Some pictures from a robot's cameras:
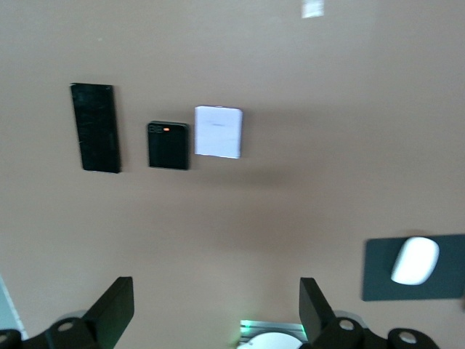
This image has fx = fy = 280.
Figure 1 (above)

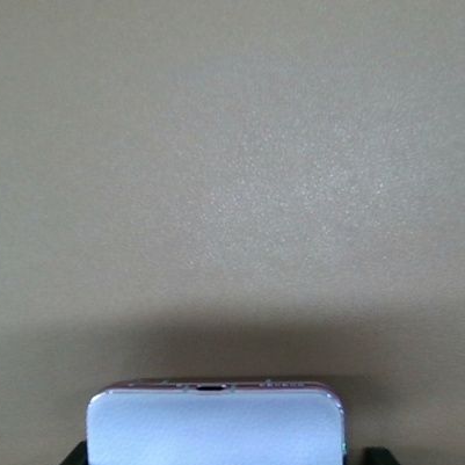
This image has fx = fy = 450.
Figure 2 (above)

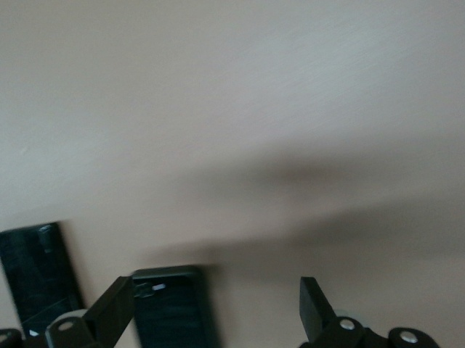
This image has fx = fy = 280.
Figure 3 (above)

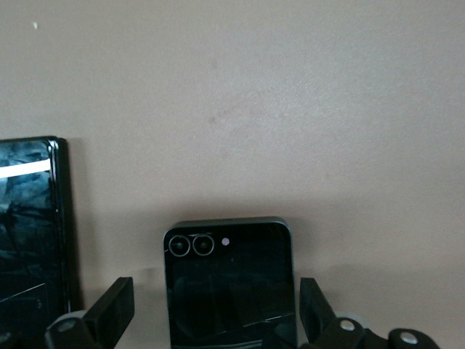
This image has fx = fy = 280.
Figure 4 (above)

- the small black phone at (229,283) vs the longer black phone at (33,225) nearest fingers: the small black phone
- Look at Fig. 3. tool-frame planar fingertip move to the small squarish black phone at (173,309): left by 1.6 in, down by 2.0 in
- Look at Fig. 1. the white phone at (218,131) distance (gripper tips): 13.4 in
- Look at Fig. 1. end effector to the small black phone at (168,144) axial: 13.2 in
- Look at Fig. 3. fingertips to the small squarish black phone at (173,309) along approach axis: 2.4 in
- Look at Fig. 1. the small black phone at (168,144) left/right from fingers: left by 4.2 in
